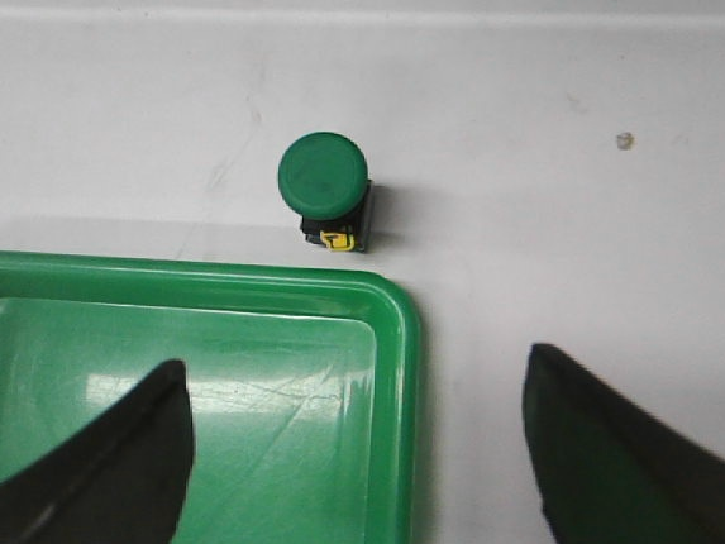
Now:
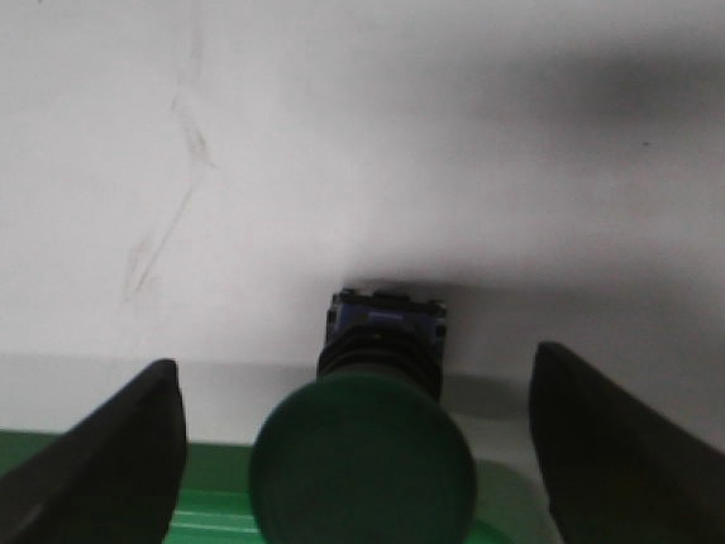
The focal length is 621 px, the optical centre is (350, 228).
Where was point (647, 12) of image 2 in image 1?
[475, 65]
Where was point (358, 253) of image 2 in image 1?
hidden
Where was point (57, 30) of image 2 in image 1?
[195, 65]
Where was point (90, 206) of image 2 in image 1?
[196, 145]
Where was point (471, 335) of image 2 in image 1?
[390, 212]
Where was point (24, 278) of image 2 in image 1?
[154, 180]
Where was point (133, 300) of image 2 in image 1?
[211, 192]
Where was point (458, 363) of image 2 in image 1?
[382, 226]
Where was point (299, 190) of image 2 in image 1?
hidden
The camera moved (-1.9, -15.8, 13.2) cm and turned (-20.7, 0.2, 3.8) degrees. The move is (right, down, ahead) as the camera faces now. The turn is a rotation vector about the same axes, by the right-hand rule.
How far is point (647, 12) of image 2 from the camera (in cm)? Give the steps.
In image 1: (475, 65)
Lens distortion: small
Corrected for the turn = (475, 65) rotated by (20.7, -0.2, -3.8) degrees = (475, -223)
Shift in y = -223 - 12 = -235 px
Pixels from centre = -223 - 228 = -451 px
Depth = (focal length * move down - pixels from centre * move ahead) / shift = (621 * (-15.8) - (-451) * 13.2) / (-235) = (-9811.8 - (-5953.2)) / (-235) = -3858.6 / (-235) = 16.4 cm
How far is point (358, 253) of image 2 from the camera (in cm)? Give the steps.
In image 1: hidden, so can't triangulate
Depth ≈ 17.9 cm
